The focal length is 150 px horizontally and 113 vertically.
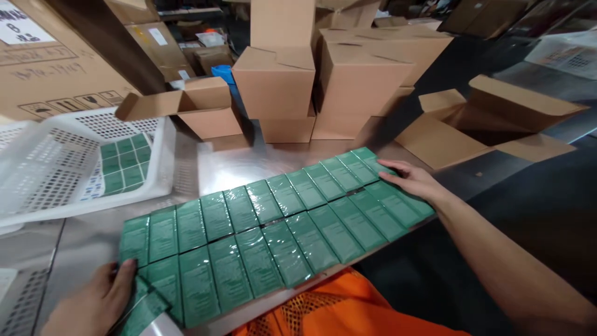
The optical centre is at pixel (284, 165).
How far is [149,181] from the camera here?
0.897 feet

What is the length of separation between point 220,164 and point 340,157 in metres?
0.407

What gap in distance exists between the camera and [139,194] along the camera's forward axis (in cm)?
26.8

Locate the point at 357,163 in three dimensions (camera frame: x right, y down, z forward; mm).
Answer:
(188, -6, 377)

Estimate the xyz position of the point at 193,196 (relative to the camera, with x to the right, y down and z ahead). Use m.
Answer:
(-0.233, 0.106, 0.379)

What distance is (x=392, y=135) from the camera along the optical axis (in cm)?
57.7

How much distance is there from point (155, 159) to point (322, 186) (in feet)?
1.210

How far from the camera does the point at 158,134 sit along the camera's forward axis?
1.164 ft

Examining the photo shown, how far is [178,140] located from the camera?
504mm

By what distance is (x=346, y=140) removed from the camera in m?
0.481

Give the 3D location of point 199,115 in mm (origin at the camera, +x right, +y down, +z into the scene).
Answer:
(-281, -220, 489)

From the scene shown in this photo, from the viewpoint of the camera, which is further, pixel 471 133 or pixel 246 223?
pixel 471 133

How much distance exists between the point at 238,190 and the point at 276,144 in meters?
0.222

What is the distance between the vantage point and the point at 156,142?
33.7 cm

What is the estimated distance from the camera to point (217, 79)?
467 mm

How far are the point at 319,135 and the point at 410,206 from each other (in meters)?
0.322

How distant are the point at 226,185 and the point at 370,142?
60.5 centimetres

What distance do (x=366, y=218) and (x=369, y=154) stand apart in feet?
0.709

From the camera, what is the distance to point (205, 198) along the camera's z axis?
0.330m

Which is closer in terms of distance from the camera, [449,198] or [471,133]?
[449,198]
